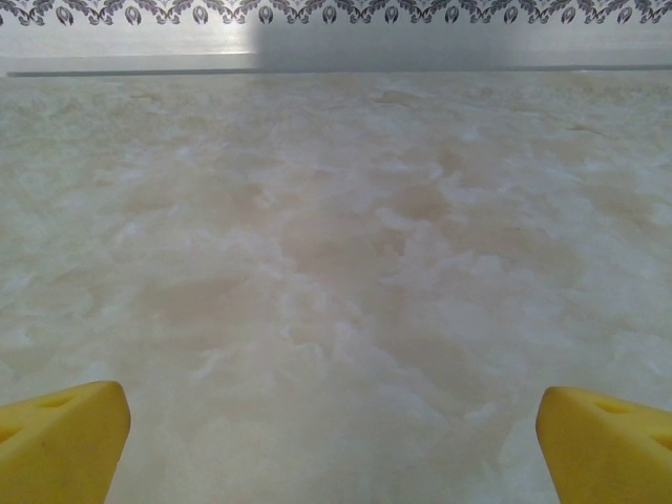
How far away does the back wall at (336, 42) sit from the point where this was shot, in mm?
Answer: The depth is 402 mm.
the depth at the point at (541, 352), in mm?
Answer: It's 190 mm away.
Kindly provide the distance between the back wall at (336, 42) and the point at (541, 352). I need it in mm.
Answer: Just about 343 mm.
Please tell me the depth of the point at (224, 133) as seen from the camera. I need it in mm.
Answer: Somewhere near 316 mm.
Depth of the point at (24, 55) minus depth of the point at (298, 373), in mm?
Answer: Estimated 205 mm.
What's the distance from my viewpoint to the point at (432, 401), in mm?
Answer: Its depth is about 173 mm.
